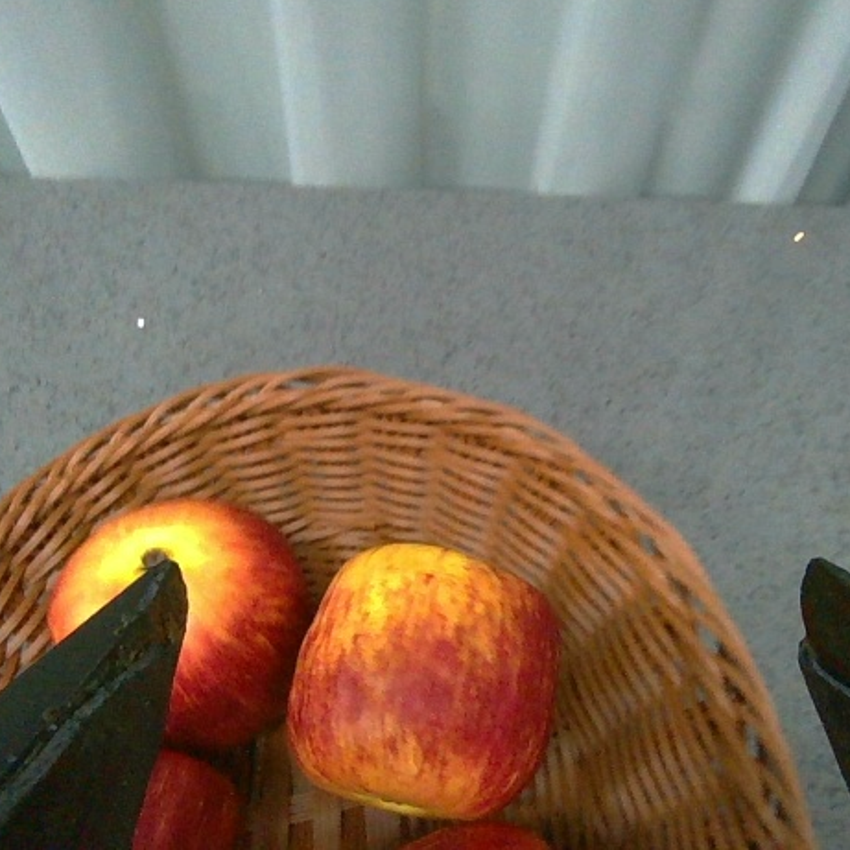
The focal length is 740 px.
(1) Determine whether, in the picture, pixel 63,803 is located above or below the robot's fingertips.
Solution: Pixel 63,803 appears below the robot's fingertips in the picture.
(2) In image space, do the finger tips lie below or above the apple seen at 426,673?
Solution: The finger tips appear above the apple seen at 426,673 in the picture.
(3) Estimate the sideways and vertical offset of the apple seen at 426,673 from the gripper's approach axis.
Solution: The gripper should go 6 mm left and 71 mm down.
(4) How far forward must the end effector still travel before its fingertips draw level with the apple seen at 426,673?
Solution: Roughly 44 mm ahead of the tips.
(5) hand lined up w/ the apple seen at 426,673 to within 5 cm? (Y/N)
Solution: N.
